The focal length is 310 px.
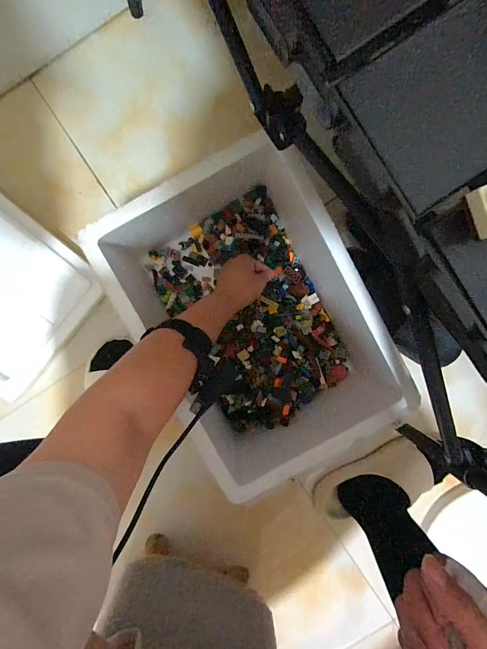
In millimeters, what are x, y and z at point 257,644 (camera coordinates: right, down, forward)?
(22, 487, 475)

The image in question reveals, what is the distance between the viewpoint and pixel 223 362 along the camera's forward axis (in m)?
0.544

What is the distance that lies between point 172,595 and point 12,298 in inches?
22.19

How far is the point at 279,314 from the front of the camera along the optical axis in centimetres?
55.2

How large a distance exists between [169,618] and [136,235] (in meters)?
0.555

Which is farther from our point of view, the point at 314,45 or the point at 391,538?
the point at 391,538

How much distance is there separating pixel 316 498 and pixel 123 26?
0.914m

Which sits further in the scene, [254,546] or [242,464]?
[254,546]

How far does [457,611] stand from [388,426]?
22.2 cm

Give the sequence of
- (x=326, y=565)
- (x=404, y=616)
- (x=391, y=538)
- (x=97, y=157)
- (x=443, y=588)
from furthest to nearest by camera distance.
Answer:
1. (x=326, y=565)
2. (x=97, y=157)
3. (x=391, y=538)
4. (x=404, y=616)
5. (x=443, y=588)

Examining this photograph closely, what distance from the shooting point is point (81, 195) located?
1.875 ft

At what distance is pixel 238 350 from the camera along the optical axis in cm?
55.1

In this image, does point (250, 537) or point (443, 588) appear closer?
point (443, 588)

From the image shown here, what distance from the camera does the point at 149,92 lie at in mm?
544

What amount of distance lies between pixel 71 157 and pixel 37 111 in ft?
0.325

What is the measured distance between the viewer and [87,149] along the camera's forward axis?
57.5cm

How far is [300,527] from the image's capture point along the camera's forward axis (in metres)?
0.674

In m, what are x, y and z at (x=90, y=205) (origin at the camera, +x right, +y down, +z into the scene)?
(-0.279, -0.218, 0.570)

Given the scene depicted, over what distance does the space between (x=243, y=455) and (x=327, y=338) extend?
252 mm

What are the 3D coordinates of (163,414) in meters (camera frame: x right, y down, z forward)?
(-0.077, 0.086, 0.301)

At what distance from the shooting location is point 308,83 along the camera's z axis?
17.6 cm

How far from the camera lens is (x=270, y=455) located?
1.778ft

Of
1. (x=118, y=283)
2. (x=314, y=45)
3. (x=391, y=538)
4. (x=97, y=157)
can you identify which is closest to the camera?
(x=314, y=45)
